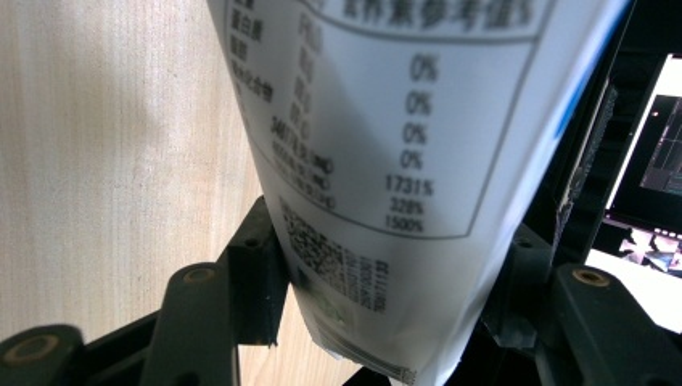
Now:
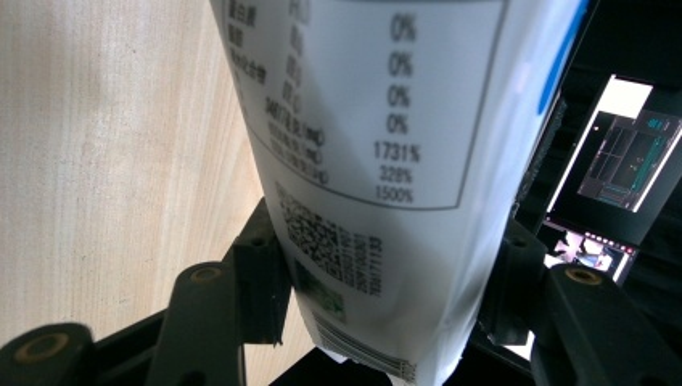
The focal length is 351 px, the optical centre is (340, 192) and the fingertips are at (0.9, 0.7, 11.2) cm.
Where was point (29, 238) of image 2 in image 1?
[91, 261]
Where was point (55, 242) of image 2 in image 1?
[113, 263]
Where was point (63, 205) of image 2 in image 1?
[119, 227]
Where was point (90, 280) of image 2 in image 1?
[147, 300]
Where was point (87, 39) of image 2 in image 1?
[133, 68]
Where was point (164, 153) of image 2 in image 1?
[208, 172]
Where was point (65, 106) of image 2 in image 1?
[116, 133]
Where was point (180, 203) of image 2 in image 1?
[226, 220]
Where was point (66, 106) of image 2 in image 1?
[117, 133]
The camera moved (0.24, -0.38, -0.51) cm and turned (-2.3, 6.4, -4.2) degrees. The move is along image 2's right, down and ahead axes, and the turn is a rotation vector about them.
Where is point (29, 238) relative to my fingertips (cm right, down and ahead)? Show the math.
Same point in image 1: (91, 261)
Lens distortion: small
With the camera's turn undone = (91, 261) rotated by (2.3, -6.4, 4.2) degrees = (24, 231)
Parallax in y = 231 − 238 = -7 px, too small to triangulate
Estimated depth ≈ 15.2 cm
Right of the camera = (x − centre x) × depth / focal length = (29 − 340) × 15.2 / 351 = -13.5 cm
Down from the camera = (y − centre y) × depth / focal length = (238 − 192) × 15.2 / 351 = 2.0 cm
Offset = (right, down, depth) − fingertips = (-13.5, 2.0, 15.2) − (0.9, 0.7, 11.2) = (-14.4, 1.3, 4.0) cm
Between the fingers? no
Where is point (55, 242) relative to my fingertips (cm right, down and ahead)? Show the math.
Same point in image 1: (113, 263)
Lens distortion: small
With the camera's turn undone = (113, 263) rotated by (2.3, -6.4, 4.2) degrees = (50, 234)
Parallax in y = 234 − 242 = -8 px, too small to triangulate
Estimated depth ≈ 16.1 cm
Right of the camera = (x − centre x) × depth / focal length = (55 − 340) × 16.1 / 351 = -13.1 cm
Down from the camera = (y − centre y) × depth / focal length = (242 − 192) × 16.1 / 351 = 2.3 cm
Offset = (right, down, depth) − fingertips = (-13.1, 2.3, 16.1) − (0.9, 0.7, 11.2) = (-14.0, 1.6, 4.9) cm
Between the fingers? no
